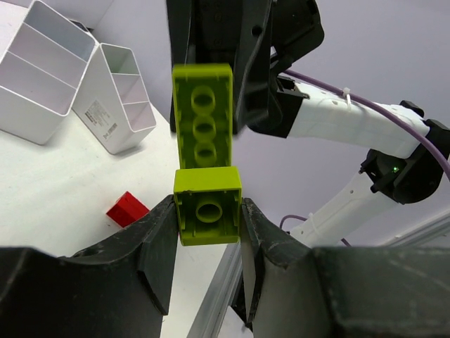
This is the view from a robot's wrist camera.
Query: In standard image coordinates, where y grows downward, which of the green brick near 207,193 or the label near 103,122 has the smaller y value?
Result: the label
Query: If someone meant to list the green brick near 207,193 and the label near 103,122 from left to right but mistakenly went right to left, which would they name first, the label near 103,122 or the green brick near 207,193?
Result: the green brick
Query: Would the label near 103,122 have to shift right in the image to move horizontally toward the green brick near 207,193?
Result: yes
